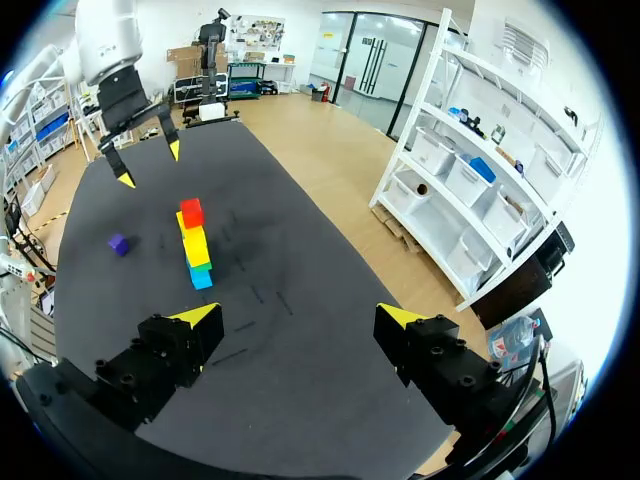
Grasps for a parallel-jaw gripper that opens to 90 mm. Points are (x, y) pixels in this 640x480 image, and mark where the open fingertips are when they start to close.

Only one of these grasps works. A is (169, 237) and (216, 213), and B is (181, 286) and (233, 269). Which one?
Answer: A

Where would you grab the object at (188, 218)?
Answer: [[169, 236], [218, 221]]

